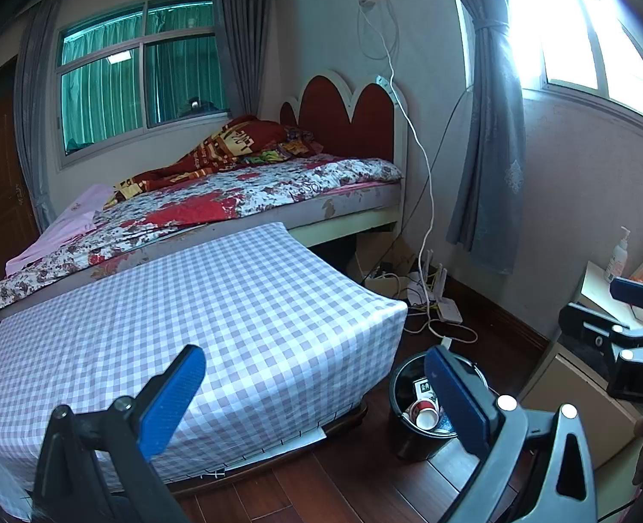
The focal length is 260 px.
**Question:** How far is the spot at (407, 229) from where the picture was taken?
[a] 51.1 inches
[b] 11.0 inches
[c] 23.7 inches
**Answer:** a

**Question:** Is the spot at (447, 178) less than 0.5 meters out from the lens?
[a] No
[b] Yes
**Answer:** a

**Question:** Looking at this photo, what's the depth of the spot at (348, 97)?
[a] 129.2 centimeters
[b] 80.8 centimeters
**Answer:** a

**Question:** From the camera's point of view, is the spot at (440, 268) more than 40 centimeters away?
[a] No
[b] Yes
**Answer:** b

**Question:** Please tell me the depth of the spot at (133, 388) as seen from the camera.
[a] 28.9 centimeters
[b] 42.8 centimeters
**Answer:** a

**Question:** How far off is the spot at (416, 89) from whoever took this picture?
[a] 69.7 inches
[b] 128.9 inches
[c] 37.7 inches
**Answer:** c

